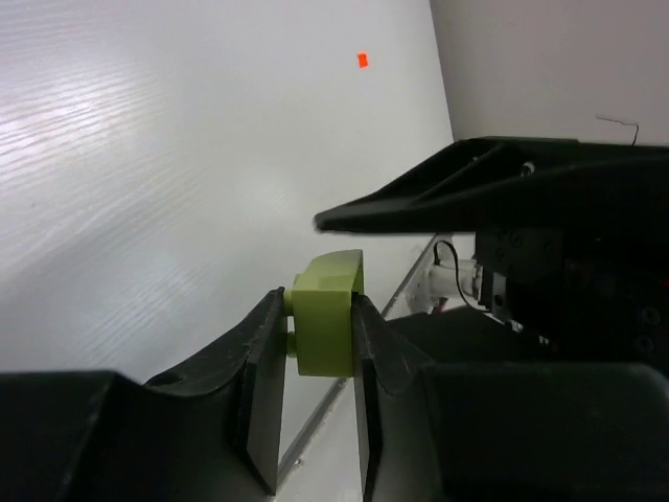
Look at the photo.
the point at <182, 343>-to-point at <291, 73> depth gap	0.092m
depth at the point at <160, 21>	0.294m
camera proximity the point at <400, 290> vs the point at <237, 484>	the point at <237, 484>
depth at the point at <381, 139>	0.557m
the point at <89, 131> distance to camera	0.257m
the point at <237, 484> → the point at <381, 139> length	0.527m
